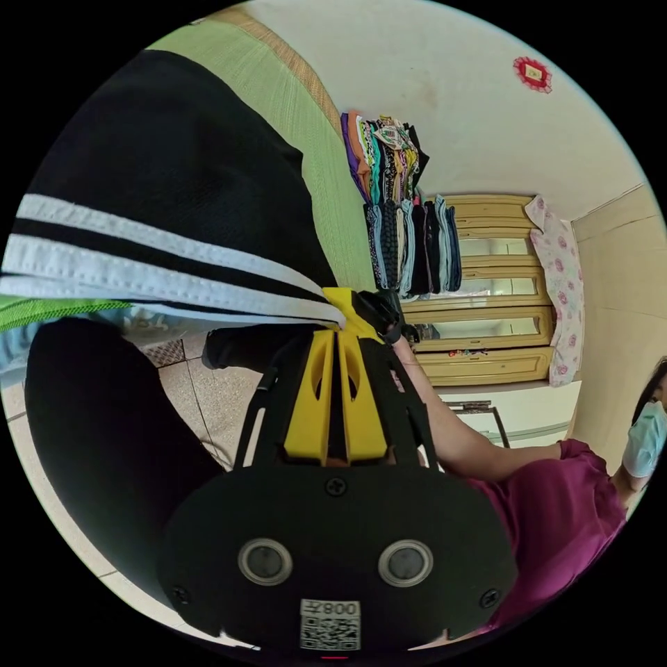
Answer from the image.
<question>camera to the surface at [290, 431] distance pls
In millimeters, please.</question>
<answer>It's 68 mm away.</answer>
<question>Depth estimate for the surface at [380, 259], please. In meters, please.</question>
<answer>Estimated at 0.953 m.</answer>
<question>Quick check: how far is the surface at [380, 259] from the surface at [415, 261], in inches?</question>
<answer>The distance is about 7.4 in.</answer>
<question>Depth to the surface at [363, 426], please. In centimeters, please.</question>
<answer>The depth is 7.0 cm.</answer>
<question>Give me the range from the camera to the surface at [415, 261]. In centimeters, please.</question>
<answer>Looks like 93.9 cm.</answer>
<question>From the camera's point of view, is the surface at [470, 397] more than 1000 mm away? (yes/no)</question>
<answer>Yes.</answer>
